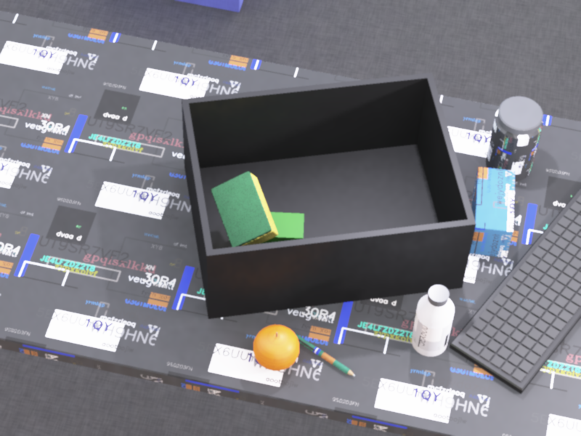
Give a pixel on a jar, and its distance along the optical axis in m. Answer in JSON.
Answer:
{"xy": [515, 136], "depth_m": 2.416}

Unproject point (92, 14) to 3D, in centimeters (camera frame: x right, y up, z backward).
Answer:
(-51.2, 52.7, -394.7)

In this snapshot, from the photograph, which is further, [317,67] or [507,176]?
[317,67]

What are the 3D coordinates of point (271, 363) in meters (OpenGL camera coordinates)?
(-0.027, -0.215, -2.248)

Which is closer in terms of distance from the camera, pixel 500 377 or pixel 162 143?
pixel 500 377

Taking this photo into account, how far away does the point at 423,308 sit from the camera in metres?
2.238

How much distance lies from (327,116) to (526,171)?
34.0cm

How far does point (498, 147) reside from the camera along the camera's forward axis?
2.455 m

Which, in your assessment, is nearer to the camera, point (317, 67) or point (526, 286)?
point (526, 286)

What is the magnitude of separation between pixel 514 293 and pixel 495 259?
0.077 m

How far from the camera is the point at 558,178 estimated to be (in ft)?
8.269

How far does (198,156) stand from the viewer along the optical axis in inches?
97.67

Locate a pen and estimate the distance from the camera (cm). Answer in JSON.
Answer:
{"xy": [324, 355], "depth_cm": 229.6}

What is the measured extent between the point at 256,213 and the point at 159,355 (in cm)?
26.0

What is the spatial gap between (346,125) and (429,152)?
0.463 ft

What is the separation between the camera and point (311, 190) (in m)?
2.487

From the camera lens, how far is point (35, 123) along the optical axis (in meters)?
2.556

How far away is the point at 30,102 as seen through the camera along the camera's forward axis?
8.472 ft

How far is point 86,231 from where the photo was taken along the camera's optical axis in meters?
2.428
